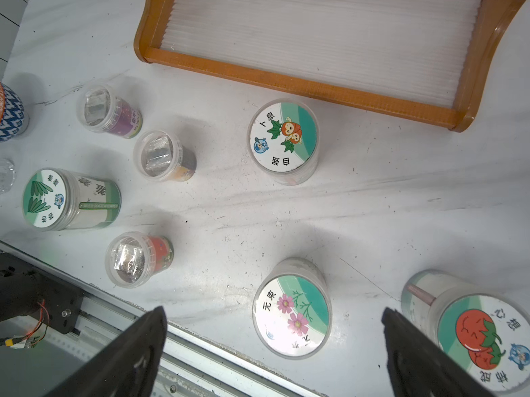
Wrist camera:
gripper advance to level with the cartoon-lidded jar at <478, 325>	72 mm
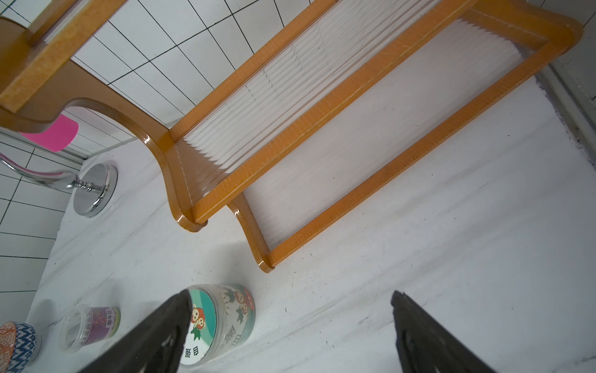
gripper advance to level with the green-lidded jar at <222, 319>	95 mm
